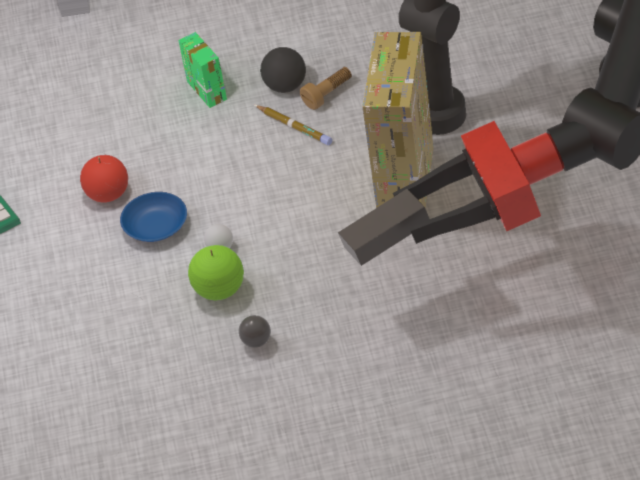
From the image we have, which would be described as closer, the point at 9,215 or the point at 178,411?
the point at 178,411

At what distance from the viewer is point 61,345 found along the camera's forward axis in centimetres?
311.9

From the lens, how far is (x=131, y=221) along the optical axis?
3252 mm

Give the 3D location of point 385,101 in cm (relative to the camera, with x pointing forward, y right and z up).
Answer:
(305.0, 8.6, 18.1)

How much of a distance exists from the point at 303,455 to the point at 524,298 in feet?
1.235

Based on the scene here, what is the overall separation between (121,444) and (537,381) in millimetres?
539

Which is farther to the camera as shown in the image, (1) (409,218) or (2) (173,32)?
(2) (173,32)

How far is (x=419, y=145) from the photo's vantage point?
314.0 cm

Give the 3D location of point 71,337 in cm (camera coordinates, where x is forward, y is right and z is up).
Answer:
(312.6, -33.3, -13.1)

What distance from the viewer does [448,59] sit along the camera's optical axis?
3.242 meters

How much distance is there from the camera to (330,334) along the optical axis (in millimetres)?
3078

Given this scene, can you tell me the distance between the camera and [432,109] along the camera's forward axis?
10.810ft

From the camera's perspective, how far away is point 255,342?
10.013 ft

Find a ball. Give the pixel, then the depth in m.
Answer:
(254, 331), 3.047 m

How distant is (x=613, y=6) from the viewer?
323.3 centimetres

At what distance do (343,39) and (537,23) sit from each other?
28.8cm

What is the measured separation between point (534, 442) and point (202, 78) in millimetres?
792
